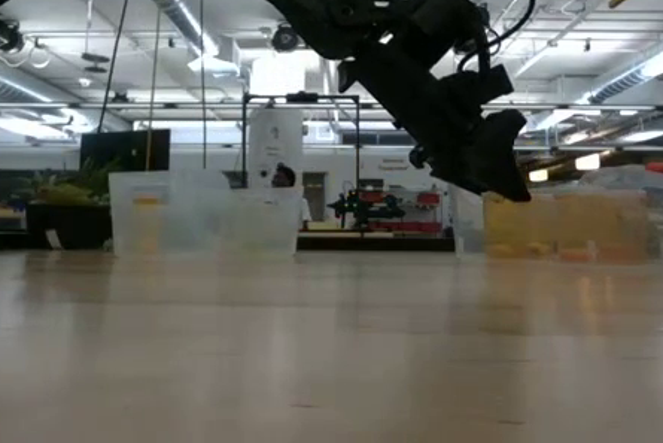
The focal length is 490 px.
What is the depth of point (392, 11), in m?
0.45
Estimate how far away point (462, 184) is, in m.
0.53
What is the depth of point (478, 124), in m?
0.42
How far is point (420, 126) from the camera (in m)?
0.47
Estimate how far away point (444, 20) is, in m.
0.47
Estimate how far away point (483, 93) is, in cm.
47.4
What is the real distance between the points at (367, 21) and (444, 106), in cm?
10.8
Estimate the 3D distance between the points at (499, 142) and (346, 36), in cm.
16.7
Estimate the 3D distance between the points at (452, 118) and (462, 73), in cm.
8.9
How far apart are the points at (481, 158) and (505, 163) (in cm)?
7.1
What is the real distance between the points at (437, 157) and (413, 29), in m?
0.14
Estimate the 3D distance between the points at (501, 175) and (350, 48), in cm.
18.8
